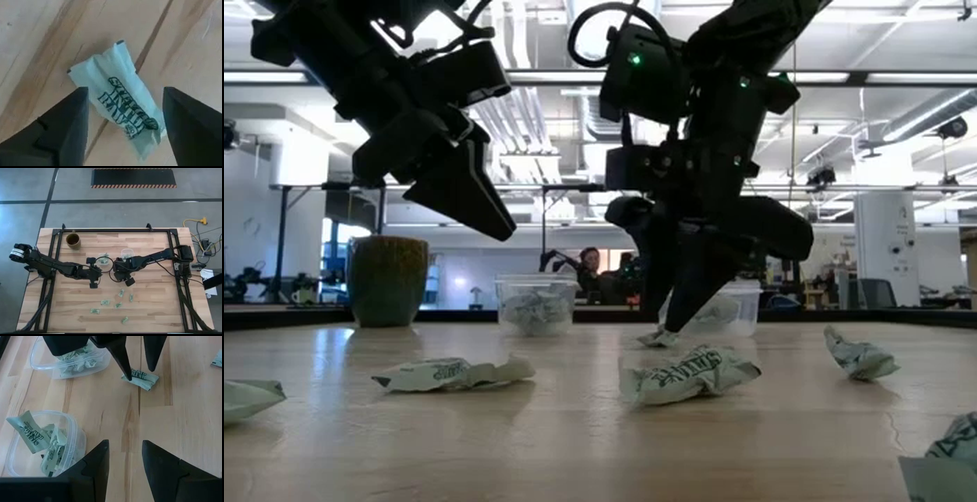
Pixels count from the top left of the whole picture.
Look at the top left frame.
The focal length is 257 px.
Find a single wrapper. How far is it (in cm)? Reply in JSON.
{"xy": [123, 99], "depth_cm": 11.7}
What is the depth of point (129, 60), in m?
0.118
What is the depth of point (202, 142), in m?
0.076
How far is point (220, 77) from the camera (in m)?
0.135
